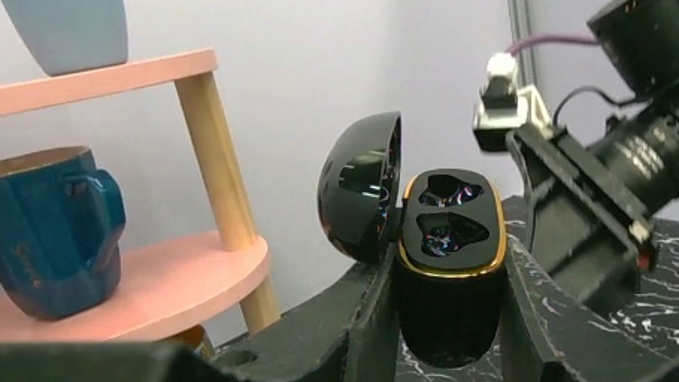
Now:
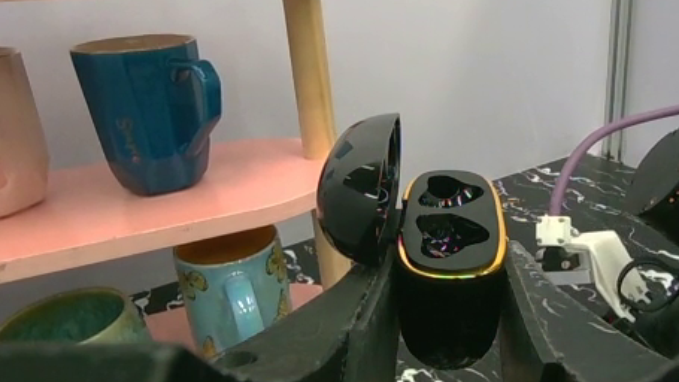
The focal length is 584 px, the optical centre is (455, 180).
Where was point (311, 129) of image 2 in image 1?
[227, 219]
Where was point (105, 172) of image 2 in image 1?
[7, 302]
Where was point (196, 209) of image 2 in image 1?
[110, 325]
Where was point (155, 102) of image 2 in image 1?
[52, 220]
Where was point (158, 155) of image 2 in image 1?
[63, 275]
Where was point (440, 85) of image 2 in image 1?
hidden
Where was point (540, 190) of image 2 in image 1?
hidden
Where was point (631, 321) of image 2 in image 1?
hidden
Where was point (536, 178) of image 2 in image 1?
hidden
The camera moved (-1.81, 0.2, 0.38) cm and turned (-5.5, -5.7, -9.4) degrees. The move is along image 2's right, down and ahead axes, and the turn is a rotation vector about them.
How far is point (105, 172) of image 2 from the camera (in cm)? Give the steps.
Match in image 1: (7, 302)
Lens distortion: too large to triangulate
Depth ≈ 49.0 cm
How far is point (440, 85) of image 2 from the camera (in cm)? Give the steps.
Match in image 1: hidden, so can't triangulate
Depth ≈ 84.7 cm
